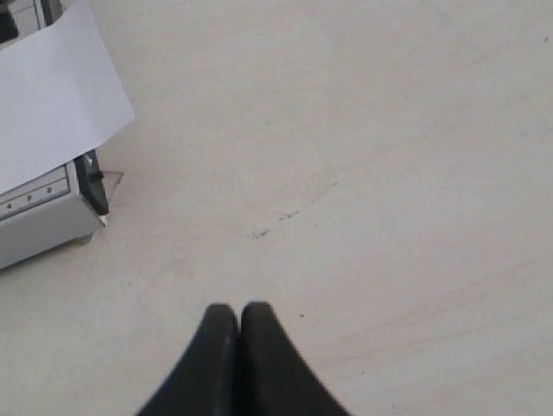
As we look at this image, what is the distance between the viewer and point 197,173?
12.14 inches

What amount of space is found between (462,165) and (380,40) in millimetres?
94

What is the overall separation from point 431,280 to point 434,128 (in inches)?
3.20

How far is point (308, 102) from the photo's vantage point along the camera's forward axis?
320 millimetres

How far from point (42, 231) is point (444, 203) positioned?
19.0 cm

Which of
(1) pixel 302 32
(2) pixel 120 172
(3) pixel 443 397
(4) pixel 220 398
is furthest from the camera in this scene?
(1) pixel 302 32

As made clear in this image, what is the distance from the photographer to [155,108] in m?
0.338

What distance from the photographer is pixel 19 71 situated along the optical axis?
0.317 meters

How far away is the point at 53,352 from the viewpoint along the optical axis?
0.271 m

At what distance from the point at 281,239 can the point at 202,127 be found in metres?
0.086

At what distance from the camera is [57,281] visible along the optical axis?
0.950 ft

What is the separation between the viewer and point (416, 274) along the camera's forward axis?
261 mm

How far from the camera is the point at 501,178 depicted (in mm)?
277

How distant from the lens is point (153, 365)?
260 millimetres

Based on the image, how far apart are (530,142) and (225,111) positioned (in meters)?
0.155

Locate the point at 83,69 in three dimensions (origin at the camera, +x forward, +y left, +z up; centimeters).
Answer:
(30.6, 10.3, 7.3)

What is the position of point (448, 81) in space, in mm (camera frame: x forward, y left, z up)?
(310, -89, 65)

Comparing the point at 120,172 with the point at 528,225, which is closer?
the point at 528,225

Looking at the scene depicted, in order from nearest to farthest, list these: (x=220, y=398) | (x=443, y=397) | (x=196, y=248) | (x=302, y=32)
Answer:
1. (x=220, y=398)
2. (x=443, y=397)
3. (x=196, y=248)
4. (x=302, y=32)

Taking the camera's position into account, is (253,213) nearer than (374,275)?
No

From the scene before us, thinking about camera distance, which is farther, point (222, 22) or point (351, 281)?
point (222, 22)

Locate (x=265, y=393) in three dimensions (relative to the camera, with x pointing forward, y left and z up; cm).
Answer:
(8.5, 0.2, -2.6)

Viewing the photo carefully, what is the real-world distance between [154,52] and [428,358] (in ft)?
0.788
